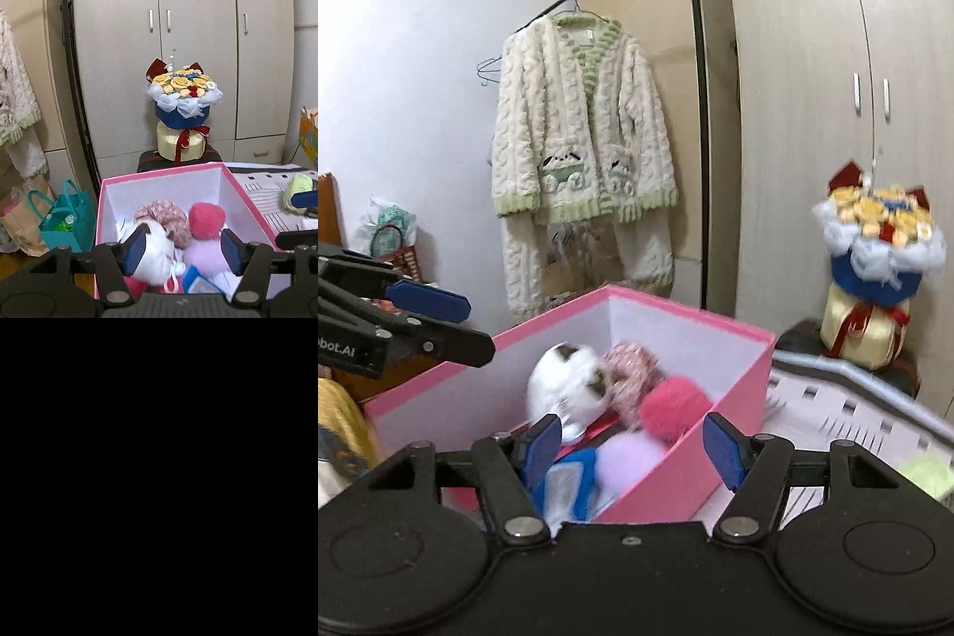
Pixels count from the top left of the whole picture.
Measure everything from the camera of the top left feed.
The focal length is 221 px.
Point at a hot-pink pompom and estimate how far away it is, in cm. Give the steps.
Position in the image: (206, 219)
Opposite edges: (207, 203), (207, 240)
Span in pixels = 240 − 203 = 37 px
Actual span ≈ 5.6 cm
Distance from the camera = focal length × actual span ÷ span in pixels = 221 × 5.6 ÷ 37 = 33.4 cm
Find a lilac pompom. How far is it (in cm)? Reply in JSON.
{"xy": [204, 256], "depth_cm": 30.2}
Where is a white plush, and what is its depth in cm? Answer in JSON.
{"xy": [157, 253], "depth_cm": 25.8}
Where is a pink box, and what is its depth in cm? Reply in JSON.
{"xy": [162, 174], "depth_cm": 36.0}
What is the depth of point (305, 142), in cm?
89.6
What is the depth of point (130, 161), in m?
1.044
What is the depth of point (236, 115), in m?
1.043
